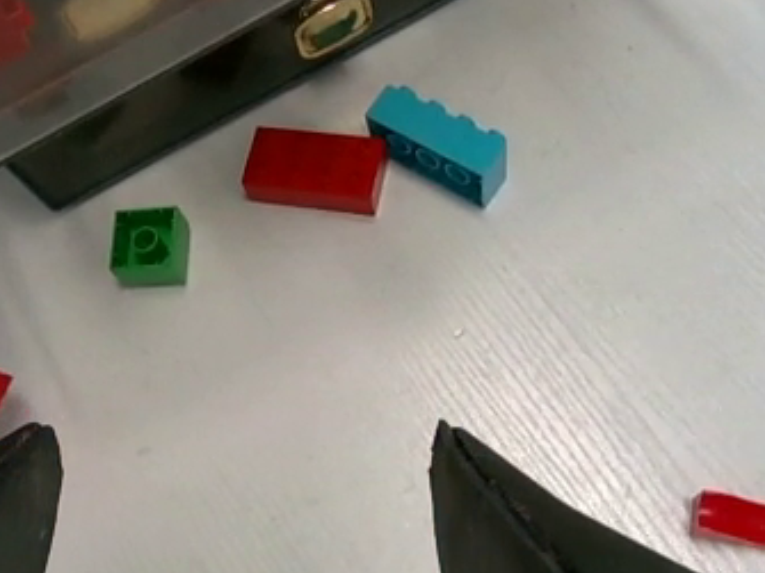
To stack the cyan lego at (446, 147) on top of the red lego at (313, 170), which way across the picture must the cyan lego at (446, 147) be moved, left or right? Answer: left
Using screen coordinates where y increases downward, is the dy needed to move a cursor from the cyan lego at (446, 147) to the green lego at (151, 238) negative or positive? Answer: positive
Assuming the lens faces south, is the red lego at (313, 170) east or west of the cyan lego at (446, 147)? Answer: east
Suppose the image is mirrored top-to-bottom; is the green lego at (151, 238) then positioned higher in it than the cyan lego at (446, 147)? Answer: yes
